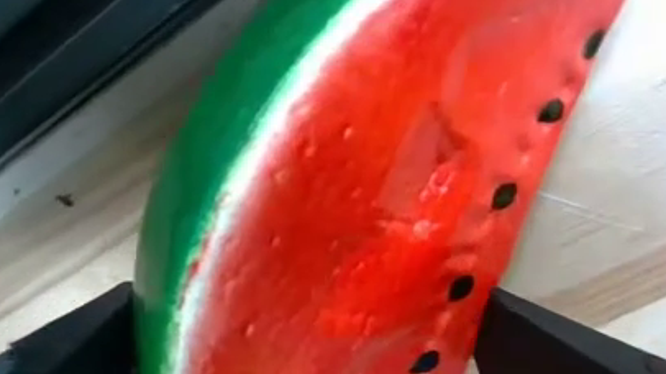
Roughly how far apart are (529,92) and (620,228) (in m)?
0.04

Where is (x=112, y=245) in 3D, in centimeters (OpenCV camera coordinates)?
(-4.4, 1.1, 10.1)

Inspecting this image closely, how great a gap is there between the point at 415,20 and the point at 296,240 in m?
0.03

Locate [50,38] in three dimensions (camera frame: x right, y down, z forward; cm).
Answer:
(-4.9, -2.6, 8.8)

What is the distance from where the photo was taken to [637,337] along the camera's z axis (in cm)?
10.8

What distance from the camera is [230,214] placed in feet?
0.24

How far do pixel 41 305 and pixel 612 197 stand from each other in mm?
112

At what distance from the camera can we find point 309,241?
78 mm

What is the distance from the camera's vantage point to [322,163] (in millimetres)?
74

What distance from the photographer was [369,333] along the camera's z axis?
8.7 centimetres

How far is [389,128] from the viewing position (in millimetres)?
76

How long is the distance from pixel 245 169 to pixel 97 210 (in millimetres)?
44

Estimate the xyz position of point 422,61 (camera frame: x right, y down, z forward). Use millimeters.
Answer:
(12, -17, 75)

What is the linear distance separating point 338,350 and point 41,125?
0.07m

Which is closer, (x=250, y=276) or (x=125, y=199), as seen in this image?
(x=250, y=276)

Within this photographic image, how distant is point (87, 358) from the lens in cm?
7.1

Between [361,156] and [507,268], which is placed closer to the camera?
[361,156]

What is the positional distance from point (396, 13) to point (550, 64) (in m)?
0.03

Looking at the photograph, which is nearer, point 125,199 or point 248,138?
point 248,138

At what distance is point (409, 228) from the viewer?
0.08 m

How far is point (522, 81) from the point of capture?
0.270ft
